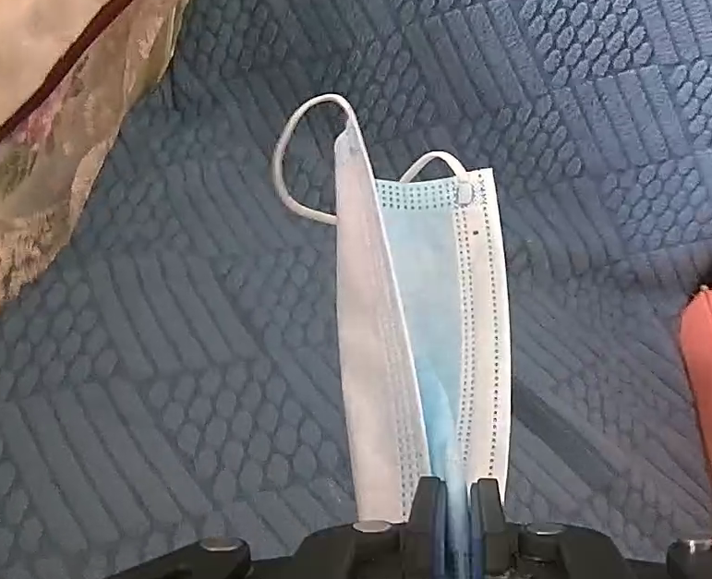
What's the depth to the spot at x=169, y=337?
About 27.8 cm
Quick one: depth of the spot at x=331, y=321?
About 31.3 cm
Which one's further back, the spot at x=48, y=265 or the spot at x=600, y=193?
The spot at x=600, y=193
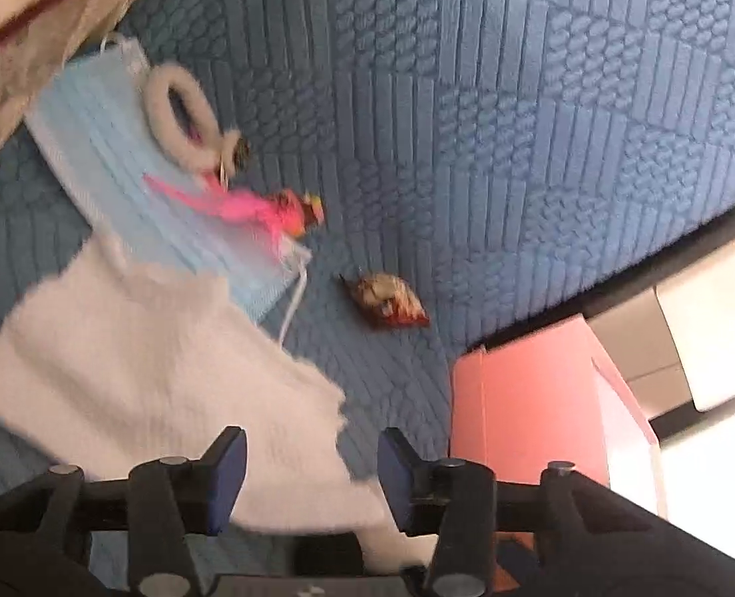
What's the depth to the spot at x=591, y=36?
About 23.3 cm
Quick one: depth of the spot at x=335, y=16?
About 24.0 cm
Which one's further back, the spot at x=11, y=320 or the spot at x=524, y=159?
The spot at x=524, y=159
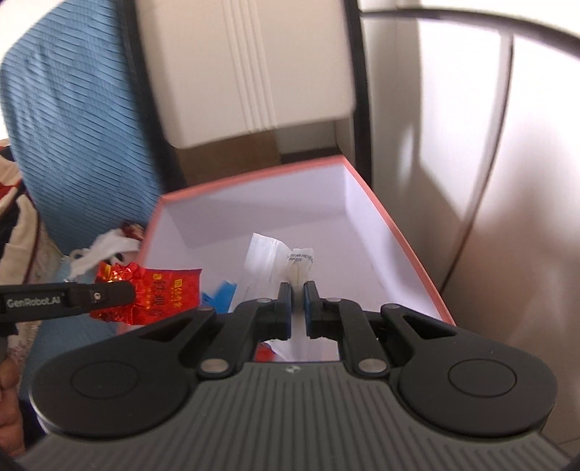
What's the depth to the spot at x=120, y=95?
About 30.2 cm
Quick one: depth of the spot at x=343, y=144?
About 125.8 cm
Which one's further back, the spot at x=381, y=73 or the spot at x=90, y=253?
The spot at x=381, y=73
